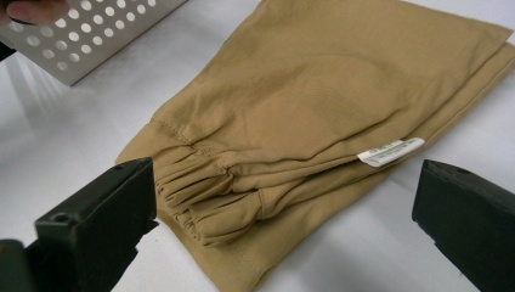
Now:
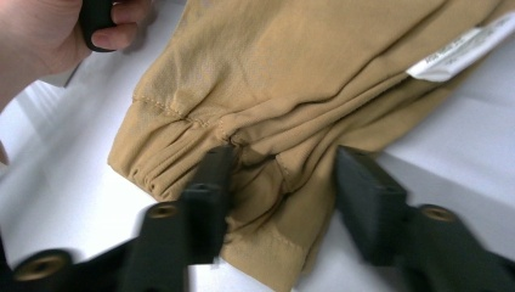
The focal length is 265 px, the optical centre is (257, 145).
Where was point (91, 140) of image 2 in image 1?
[87, 141]
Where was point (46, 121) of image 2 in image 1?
[40, 110]
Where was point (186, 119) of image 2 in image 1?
[192, 146]
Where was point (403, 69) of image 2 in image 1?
[355, 153]
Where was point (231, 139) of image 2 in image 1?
[229, 169]
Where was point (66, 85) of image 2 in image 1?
[72, 85]
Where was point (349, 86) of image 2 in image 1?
[320, 159]
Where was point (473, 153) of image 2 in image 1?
[389, 224]
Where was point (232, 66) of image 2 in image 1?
[237, 116]
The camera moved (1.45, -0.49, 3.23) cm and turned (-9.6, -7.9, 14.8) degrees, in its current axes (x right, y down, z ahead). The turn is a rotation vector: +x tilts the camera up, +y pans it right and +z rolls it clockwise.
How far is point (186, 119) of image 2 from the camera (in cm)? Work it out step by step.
Match in image 1: (192, 146)
Lens distortion: small
Without the rotation = (192, 146) rotated by (9.6, 7.9, -14.8) degrees = (226, 114)
Shift in x = 226 - 186 = 40 px
Pixels from centre = 226 - 257 = -31 px
Depth = (focal length · move right - pixels from centre · move ahead) / shift = (265 · 1.45 - (-31) · 3.23) / 40 = (384.25 - (-100.13)) / 40 = 484.38 / 40 = 12.1 cm
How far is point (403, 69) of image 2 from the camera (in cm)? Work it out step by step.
Match in image 1: (355, 153)
Lens distortion: small
Without the rotation = (355, 153) rotated by (9.6, 7.9, -14.8) degrees = (394, 75)
Shift in x = 394 - 403 = -9 px, too small to triangulate
Depth by eye ≈ 7.4 cm
